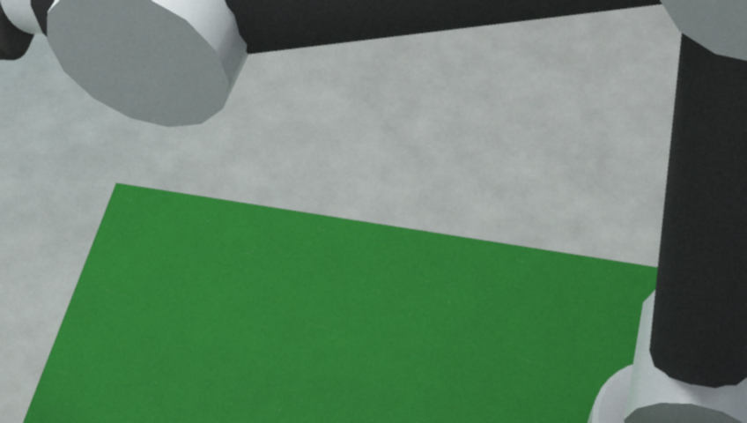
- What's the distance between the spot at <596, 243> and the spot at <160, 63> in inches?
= 54.9
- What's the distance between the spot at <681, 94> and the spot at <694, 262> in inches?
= 4.7
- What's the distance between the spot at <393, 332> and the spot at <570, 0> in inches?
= 19.6
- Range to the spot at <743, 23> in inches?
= 19.1
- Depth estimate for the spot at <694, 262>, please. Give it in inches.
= 25.6
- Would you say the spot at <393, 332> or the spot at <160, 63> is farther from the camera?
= spot at <393, 332>
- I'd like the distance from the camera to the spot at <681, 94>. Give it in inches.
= 22.6
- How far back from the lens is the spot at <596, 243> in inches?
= 72.4
